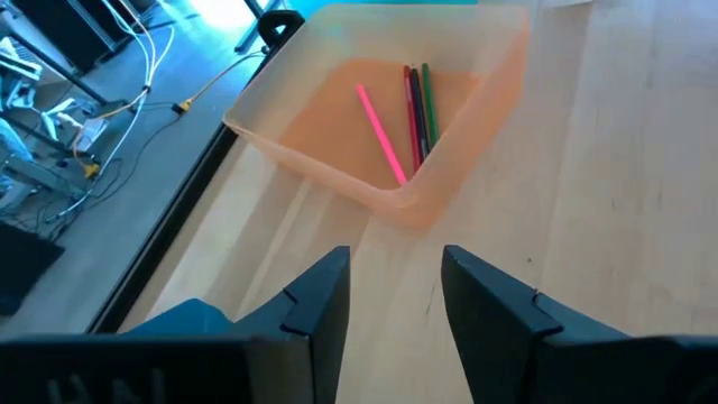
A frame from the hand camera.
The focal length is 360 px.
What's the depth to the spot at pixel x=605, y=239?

~22.9 centimetres

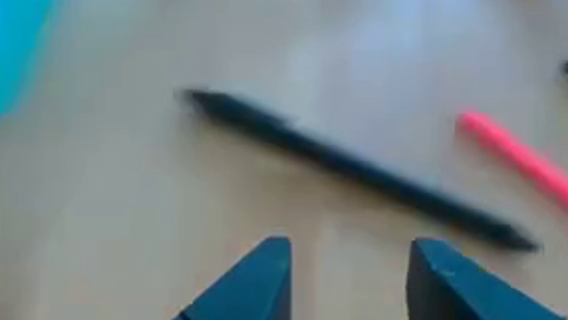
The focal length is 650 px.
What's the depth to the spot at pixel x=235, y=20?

~26.2 centimetres

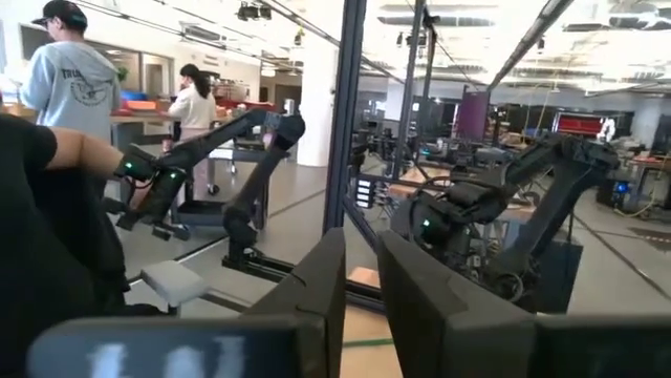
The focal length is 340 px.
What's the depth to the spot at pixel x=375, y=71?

~439.4 centimetres

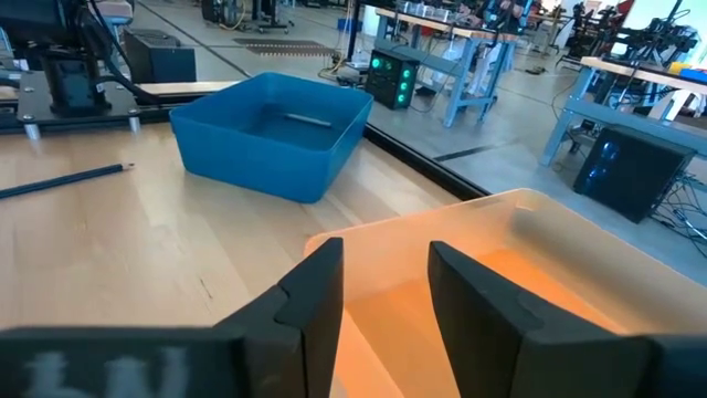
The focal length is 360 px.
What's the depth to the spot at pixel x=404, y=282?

~31.8 centimetres

